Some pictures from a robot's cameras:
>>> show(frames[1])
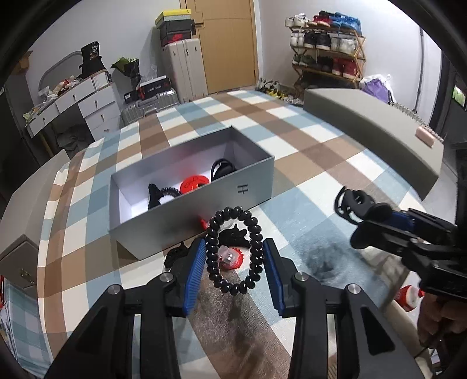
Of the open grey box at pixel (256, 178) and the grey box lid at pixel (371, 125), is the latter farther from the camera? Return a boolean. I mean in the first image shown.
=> True
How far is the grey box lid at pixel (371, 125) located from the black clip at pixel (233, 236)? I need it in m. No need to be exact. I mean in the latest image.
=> 0.38 m
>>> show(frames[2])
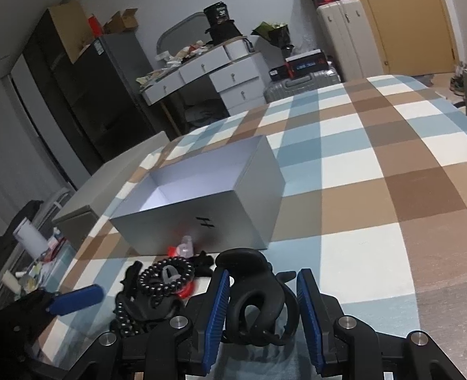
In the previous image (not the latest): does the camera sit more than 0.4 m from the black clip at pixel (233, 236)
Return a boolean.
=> False
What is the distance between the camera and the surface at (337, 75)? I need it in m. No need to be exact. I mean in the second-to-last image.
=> 0.96 m
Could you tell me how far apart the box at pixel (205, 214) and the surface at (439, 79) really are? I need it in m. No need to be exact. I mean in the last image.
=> 2.22 m
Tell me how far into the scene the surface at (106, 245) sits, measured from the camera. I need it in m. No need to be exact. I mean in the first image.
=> 0.20 m
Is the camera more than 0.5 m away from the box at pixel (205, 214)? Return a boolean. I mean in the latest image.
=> False
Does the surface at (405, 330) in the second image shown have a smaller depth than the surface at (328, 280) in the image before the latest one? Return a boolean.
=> True
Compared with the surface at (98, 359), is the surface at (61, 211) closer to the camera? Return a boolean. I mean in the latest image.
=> False
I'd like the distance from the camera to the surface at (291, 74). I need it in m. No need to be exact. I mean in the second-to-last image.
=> 1.64 m
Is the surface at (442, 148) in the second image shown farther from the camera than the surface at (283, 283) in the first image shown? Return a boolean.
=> True
